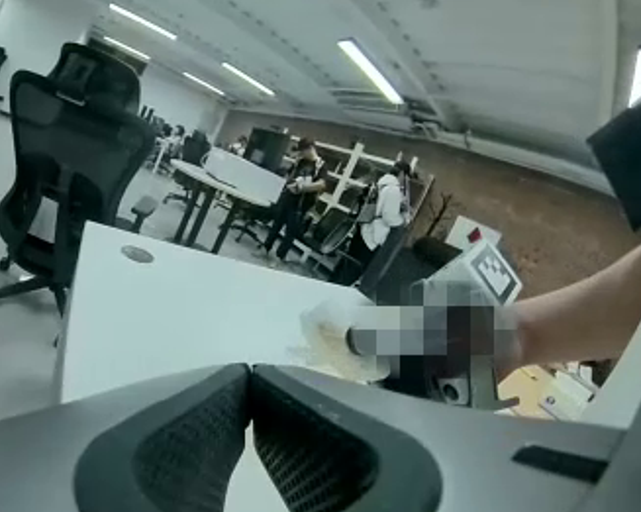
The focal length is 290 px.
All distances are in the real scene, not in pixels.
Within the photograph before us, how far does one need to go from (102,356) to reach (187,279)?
24.2 cm

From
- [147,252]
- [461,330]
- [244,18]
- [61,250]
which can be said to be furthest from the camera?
[244,18]

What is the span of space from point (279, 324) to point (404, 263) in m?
1.690

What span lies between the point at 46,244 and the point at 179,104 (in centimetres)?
501.3

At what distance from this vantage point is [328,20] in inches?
111.29

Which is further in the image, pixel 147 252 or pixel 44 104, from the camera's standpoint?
pixel 44 104

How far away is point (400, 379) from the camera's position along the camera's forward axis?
0.880 ft

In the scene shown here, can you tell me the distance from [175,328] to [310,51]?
179.87 inches

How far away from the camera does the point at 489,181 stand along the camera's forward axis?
378.0 cm

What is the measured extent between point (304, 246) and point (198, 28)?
4018mm

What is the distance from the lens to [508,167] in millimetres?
3651

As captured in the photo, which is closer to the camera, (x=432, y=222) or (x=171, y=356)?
(x=171, y=356)

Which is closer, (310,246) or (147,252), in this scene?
(147,252)

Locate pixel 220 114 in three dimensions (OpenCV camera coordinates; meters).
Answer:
(-1.878, -2.791, 5.176)

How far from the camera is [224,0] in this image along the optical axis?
2.871 meters

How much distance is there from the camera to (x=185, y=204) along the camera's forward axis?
403.5 cm

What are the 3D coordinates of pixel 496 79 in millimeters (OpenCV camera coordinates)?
(1906, -1713, 2664)

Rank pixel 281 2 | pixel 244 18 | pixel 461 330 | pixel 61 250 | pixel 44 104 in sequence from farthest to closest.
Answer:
pixel 244 18
pixel 281 2
pixel 61 250
pixel 44 104
pixel 461 330

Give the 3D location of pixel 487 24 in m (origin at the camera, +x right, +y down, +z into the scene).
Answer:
(1.502, -1.821, 1.990)

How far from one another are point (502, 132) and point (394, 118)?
1.528 metres

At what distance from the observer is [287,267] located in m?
3.741

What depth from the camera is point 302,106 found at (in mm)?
5206

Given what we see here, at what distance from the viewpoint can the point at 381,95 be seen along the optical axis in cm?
401.9
